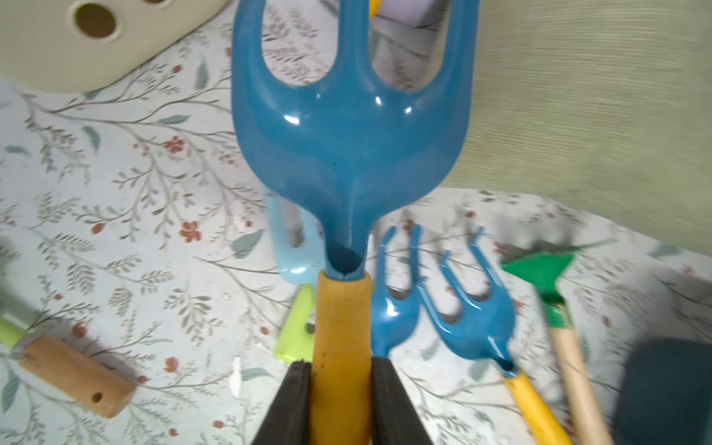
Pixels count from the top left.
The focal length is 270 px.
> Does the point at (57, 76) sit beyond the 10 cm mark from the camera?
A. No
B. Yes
B
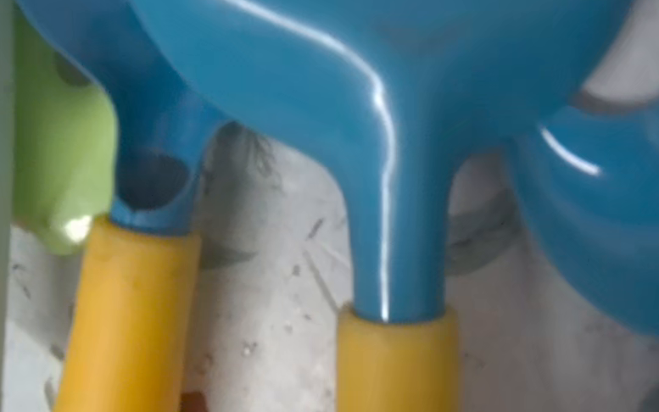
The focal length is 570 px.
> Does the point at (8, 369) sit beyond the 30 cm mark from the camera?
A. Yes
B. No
B
